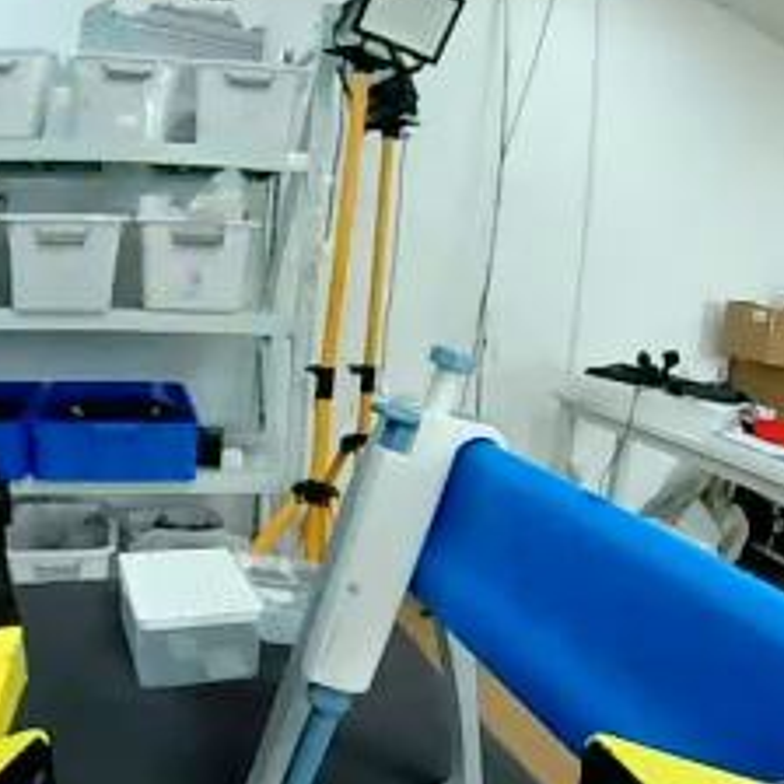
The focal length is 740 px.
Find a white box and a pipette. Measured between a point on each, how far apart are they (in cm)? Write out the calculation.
White box: pixel (204, 614), depth ~ 57.1 cm
Pipette: pixel (330, 621), depth ~ 29.3 cm
Gap across the image ~ 10.7 cm
Depth gap = 57.1 - 29.3 = 27.8 cm
Total distance = sqrt(gap across the image**2 + depth gap**2) = sqrt(10.7**2 + 27.8**2) = 29.8 cm
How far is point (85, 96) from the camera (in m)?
1.565
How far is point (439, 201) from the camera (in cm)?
244.1
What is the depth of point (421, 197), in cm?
241.8
